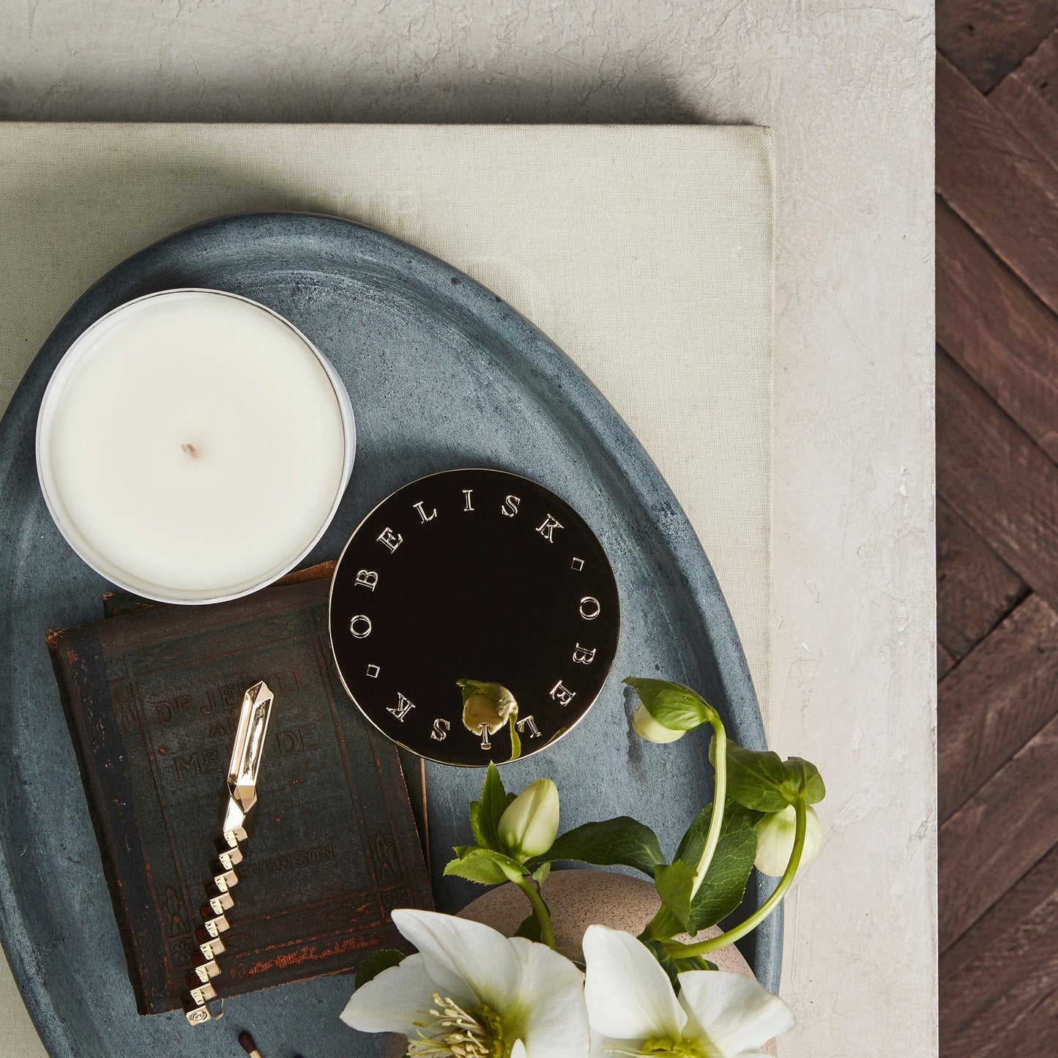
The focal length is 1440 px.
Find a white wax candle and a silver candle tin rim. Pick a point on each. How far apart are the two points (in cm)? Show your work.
White wax candle: at (194, 446), depth ≈ 42.7 cm
Silver candle tin rim: at (102, 560), depth ≈ 42.8 cm
Gap in the image plane ≈ 4.3 cm
Depth gap = 42.8 - 42.7 = 0.1 cm
Straight-line distance = √(gap in the image plane² + depth gap²) = √(4.3² + 0.1²) = 4.3 cm
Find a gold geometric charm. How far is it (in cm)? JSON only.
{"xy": [228, 848], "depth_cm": 44.6}
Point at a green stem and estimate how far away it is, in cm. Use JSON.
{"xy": [712, 832], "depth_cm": 34.9}
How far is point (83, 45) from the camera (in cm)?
49.4
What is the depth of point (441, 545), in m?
0.453
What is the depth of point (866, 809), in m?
0.509
